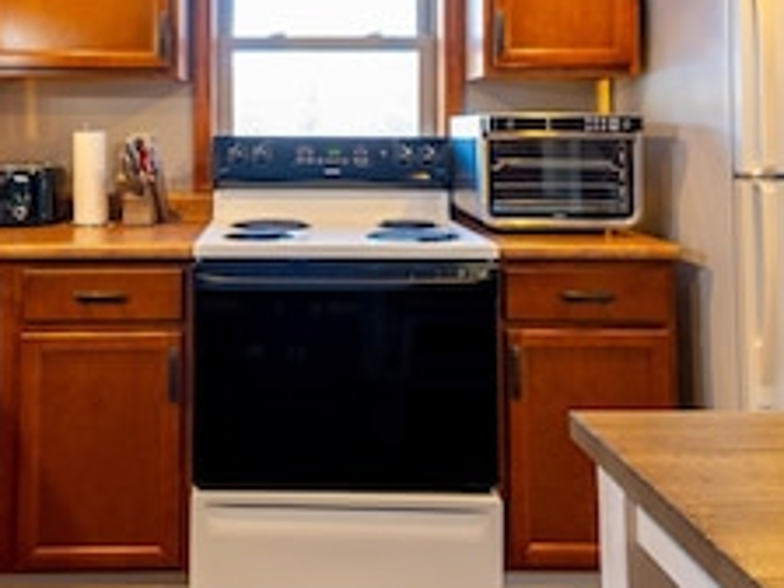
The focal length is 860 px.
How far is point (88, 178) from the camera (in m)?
2.579
